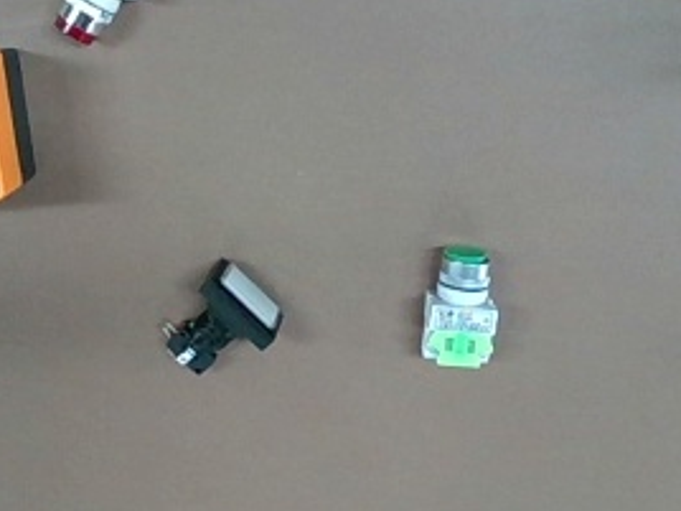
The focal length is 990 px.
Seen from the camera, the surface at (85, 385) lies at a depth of 58.9 cm.
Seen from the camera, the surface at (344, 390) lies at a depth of 59.5 cm.
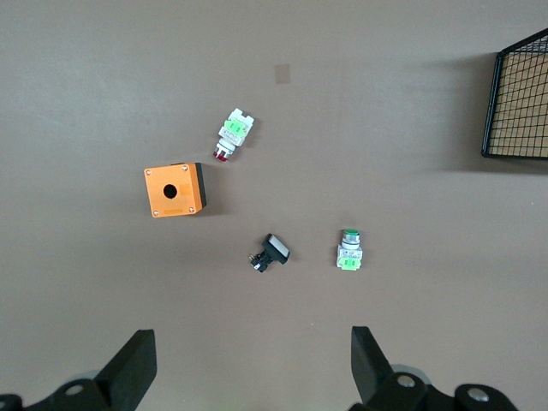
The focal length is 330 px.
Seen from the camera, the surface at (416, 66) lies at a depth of 50.8 cm.
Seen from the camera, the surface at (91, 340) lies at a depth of 63.7 cm.
